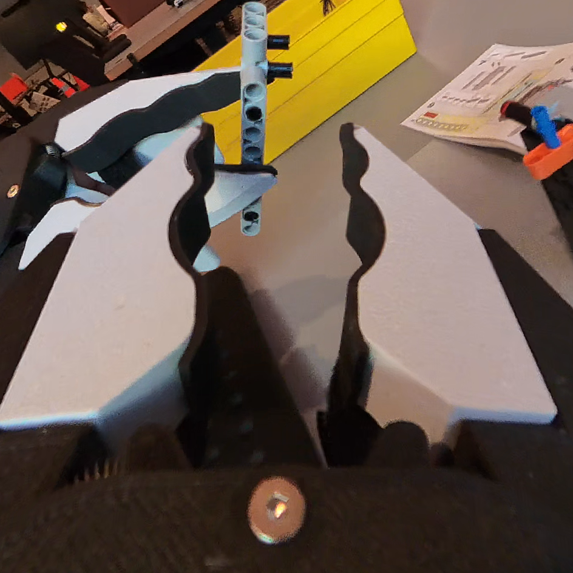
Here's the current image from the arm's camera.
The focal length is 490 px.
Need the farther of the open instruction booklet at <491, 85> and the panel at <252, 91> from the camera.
the open instruction booklet
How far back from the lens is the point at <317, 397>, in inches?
12.3in
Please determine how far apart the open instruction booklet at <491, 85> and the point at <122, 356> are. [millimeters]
424mm
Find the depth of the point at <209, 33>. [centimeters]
159.2cm
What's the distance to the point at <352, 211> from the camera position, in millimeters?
106mm
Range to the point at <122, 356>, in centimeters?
7.5cm
